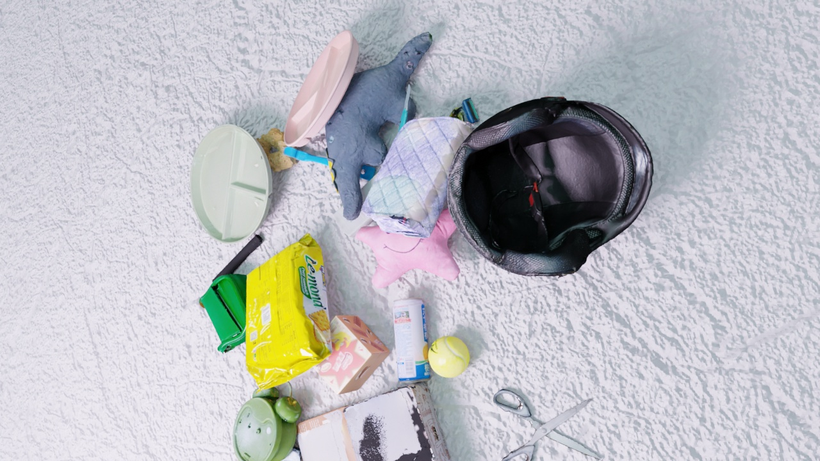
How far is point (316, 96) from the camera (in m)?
1.03
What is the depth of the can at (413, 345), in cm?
96.7
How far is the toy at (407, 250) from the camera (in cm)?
98.6
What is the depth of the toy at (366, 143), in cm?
103.2
